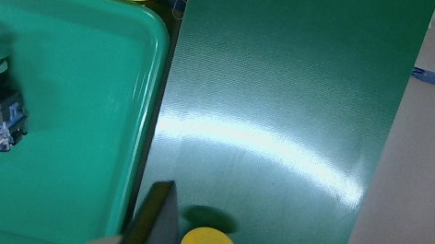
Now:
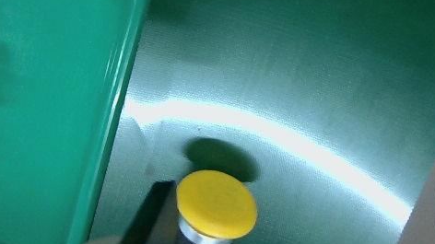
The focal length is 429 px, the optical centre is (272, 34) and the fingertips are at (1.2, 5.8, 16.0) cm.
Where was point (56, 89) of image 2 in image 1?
[93, 114]
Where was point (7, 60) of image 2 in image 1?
[53, 94]
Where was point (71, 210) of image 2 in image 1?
[105, 212]
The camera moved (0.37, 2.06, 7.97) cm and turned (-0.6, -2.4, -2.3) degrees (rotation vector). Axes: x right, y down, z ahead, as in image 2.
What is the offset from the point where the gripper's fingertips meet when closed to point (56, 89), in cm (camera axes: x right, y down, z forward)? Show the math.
Same point in image 1: (93, 114)
Lens distortion: small
Without the rotation = (93, 114) rotated by (0.6, 2.4, 2.3) degrees = (111, 101)
Disparity in x = 111 - 56 = 55 px
Pixels from centre = 111 - 272 = -161 px
Depth = (focal length * move right - pixels from centre * move ahead) / disparity = (429 * 0.37 - (-161) * 7.97) / 55 = (158.73 - (-1283.17)) / 55 = 1441.9 / 55 = 26.2 cm
Right of the camera = (x - centre x) * depth / focal length = (56 - 272) * 26.2 / 429 = -13.2 cm
Down from the camera = (y - centre y) * depth / focal length = (89 - 34) * 26.2 / 429 = 3.4 cm
From the fingertips = (right, down, depth) - fingertips = (-13.2, 3.4, 26.2) - (1.2, 5.8, 16.0) = (-14.4, -2.4, 10.2) cm
Between the fingers? no
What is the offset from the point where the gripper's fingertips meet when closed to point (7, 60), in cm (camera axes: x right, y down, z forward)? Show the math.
Same point in image 1: (53, 94)
Lens distortion: small
Without the rotation = (53, 94) rotated by (0.6, 2.4, 2.3) degrees = (73, 80)
Disparity in x = 73 - 7 = 66 px
Pixels from centre = 73 - 272 = -199 px
Depth = (focal length * move right - pixels from centre * move ahead) / disparity = (429 * 0.37 - (-199) * 7.97) / 66 = (158.73 - (-1586.03)) / 66 = 1744.76 / 66 = 26.4 cm
Right of the camera = (x - centre x) * depth / focal length = (7 - 272) * 26.4 / 429 = -16.3 cm
Down from the camera = (y - centre y) * depth / focal length = (60 - 34) * 26.4 / 429 = 1.6 cm
From the fingertips = (right, down, depth) - fingertips = (-16.3, 1.6, 26.4) - (1.2, 5.8, 16.0) = (-17.5, -4.2, 10.4) cm
Between the fingers? no
